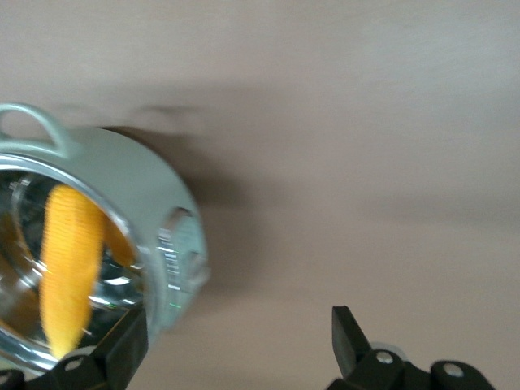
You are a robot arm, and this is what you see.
The forward offset of the pot at 166,236 from the gripper's fingertips along the gripper's pointing direction is 12.6 cm.
The in-plane displacement between the gripper axis and the pot at 166,236 amounts to 7.5 cm to the left and 0.9 cm up.
